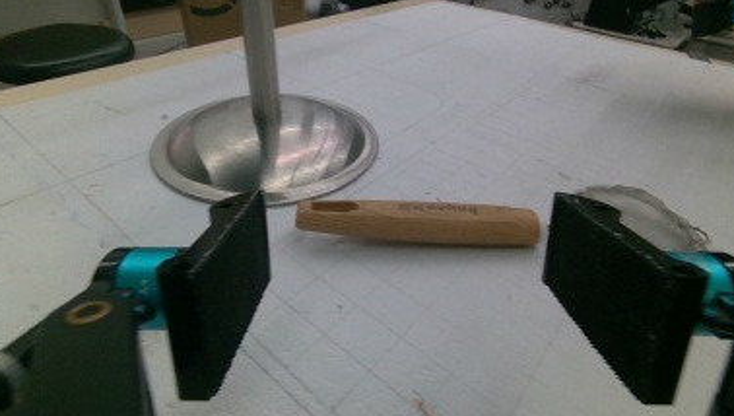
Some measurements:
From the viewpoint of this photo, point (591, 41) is 0.534 m away.
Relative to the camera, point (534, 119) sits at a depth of 0.339 m.
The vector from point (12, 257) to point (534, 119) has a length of 0.347 m.
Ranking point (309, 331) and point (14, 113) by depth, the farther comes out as point (14, 113).
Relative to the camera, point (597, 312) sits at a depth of 0.085 m.
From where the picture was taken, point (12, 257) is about 0.194 m away.
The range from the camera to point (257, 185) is 0.241 m.
